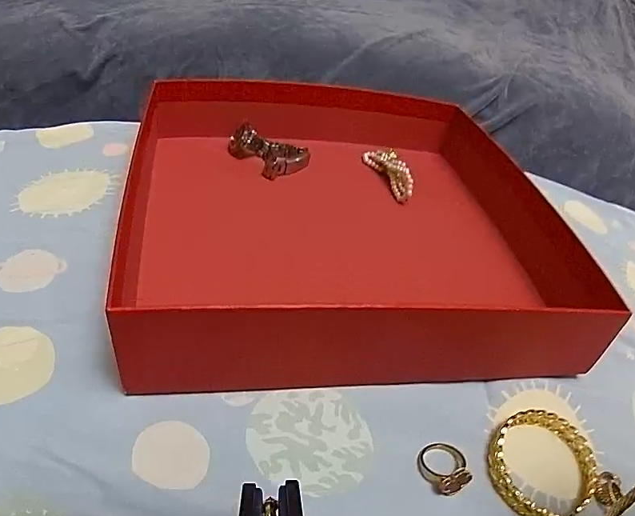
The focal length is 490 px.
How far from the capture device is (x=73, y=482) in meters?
0.151

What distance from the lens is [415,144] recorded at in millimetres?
407

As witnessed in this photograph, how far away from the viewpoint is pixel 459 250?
0.311 meters

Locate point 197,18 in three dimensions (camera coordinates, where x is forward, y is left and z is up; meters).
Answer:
(0.731, 0.181, 0.404)

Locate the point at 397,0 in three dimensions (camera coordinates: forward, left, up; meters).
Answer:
(0.989, -0.182, 0.581)

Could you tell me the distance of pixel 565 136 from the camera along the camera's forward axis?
0.854 meters

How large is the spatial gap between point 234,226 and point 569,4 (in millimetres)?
1323

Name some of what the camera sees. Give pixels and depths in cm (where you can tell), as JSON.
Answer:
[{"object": "red box", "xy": [352, 337], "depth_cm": 18.6}, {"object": "gold ring", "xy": [445, 469]}, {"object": "dark reddish clip", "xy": [269, 150], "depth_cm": 34.9}, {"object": "thick gold bracelet", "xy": [540, 473]}]

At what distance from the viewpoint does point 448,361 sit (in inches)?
8.24

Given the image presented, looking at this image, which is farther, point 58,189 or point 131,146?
point 131,146

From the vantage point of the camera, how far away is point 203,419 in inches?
7.25

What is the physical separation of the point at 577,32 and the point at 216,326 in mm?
1329

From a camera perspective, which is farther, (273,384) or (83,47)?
(83,47)

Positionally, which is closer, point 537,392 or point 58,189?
point 537,392

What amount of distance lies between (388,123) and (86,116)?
0.573 metres

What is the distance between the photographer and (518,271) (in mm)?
305

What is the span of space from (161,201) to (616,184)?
942 mm

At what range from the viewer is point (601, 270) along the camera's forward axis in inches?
9.35
